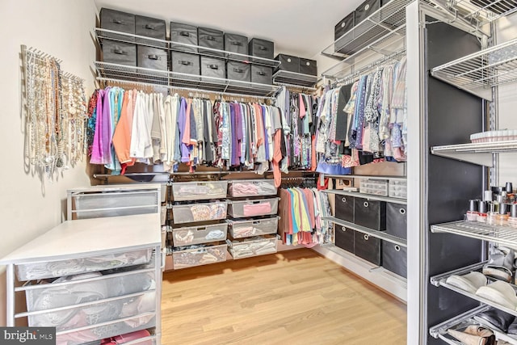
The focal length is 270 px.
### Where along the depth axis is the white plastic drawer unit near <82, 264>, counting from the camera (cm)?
121.1cm

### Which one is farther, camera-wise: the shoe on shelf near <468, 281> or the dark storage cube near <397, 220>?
The dark storage cube

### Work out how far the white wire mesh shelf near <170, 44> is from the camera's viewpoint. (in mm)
2395mm

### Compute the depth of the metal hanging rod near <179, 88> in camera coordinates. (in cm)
243.3cm

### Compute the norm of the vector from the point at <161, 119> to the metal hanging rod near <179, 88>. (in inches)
15.6in

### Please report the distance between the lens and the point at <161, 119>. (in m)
2.223m

